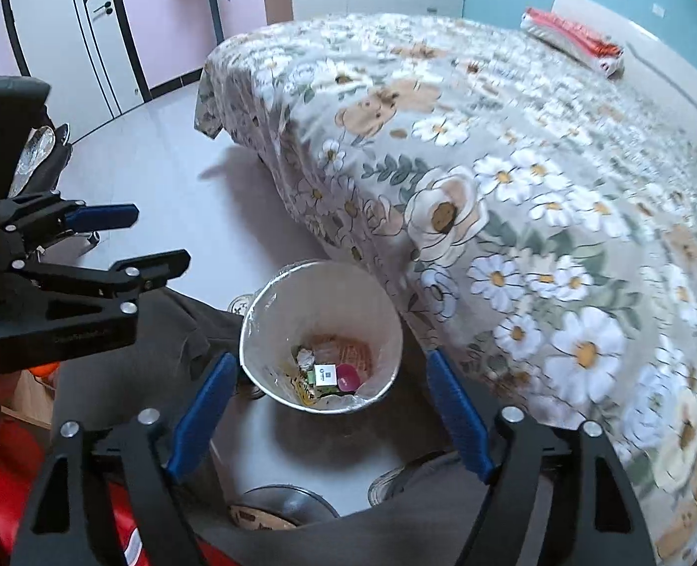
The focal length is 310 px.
Q: Farther one, the spot at <300, 100> or the spot at <380, 148>?
A: The spot at <300, 100>.
Q: Say how far the spot at <157, 199> is from the spot at <244, 238>.
A: 19.9 inches.
Q: Depth to the spot at <157, 199>, please.
A: 40.1 inches.
Q: Checking: how far is the spot at <279, 406> from my camera right now?
A: 25.0 inches.
Q: Depth to the spot at <244, 238>, please.
A: 35.1 inches.
